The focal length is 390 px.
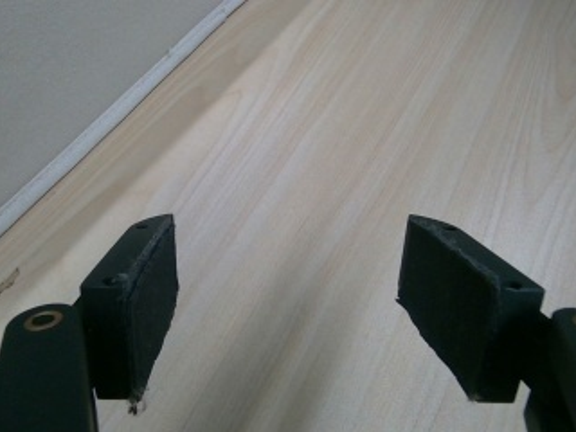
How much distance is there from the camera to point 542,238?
20.1 centimetres

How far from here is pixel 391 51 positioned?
0.254 m

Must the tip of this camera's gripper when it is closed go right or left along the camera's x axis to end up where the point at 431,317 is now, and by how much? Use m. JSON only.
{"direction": "right", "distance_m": 0.033}

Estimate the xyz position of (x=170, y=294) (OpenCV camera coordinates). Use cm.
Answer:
(-2.9, 1.9, 9.3)

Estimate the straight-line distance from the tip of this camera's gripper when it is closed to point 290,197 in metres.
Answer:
0.089

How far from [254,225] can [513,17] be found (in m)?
0.235

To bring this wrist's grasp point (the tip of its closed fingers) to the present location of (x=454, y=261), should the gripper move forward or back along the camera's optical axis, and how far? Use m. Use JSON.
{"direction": "back", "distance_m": 0.029}

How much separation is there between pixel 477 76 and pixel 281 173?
0.464ft

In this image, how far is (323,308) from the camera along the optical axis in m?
0.177

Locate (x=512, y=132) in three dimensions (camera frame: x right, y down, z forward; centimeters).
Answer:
(12.6, -4.7, 23.0)

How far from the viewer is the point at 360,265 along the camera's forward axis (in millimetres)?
187

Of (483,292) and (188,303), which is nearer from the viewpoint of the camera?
(483,292)

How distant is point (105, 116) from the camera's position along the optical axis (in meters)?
0.203

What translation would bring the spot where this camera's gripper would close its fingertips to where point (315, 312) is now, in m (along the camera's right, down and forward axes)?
(0.012, 0.035, 0.062)

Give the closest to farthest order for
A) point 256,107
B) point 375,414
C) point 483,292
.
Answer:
point 483,292 < point 375,414 < point 256,107

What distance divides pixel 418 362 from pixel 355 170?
0.098 metres

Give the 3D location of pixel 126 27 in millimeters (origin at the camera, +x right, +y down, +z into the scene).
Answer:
(-80, -93, 187)

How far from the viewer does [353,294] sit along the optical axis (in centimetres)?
18.1

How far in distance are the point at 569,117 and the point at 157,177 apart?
236 mm

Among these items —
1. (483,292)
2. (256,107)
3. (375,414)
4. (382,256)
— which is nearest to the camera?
(483,292)

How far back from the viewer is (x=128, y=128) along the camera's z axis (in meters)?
0.211

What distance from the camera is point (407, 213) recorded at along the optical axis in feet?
0.662

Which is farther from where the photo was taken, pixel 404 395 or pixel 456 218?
pixel 456 218

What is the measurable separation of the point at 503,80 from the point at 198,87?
18.5cm

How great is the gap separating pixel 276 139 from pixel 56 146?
0.113 m

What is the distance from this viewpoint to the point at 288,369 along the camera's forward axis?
6.45 inches

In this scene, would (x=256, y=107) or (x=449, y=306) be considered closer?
(x=449, y=306)
